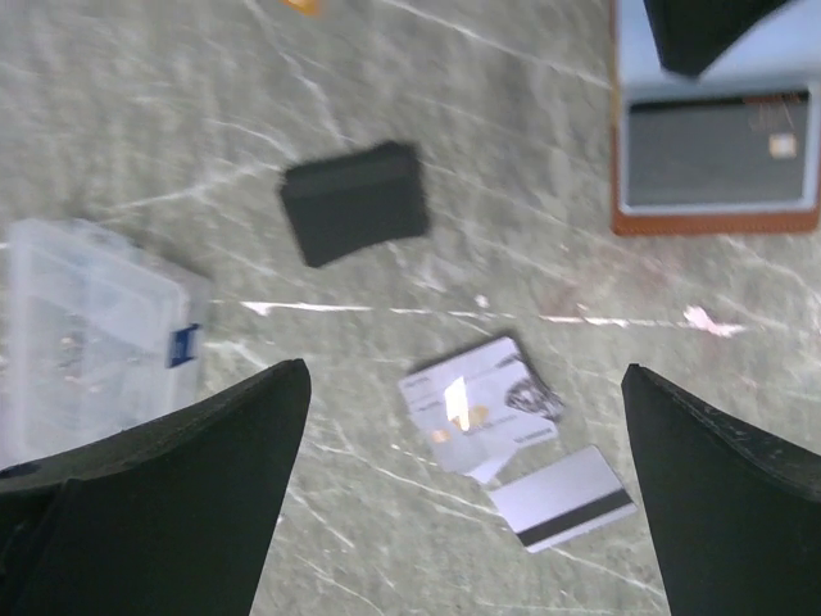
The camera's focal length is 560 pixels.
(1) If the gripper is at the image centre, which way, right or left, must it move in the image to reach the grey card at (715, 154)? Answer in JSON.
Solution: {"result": "right"}
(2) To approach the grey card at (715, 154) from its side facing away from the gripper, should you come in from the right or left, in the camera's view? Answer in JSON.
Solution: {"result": "right"}
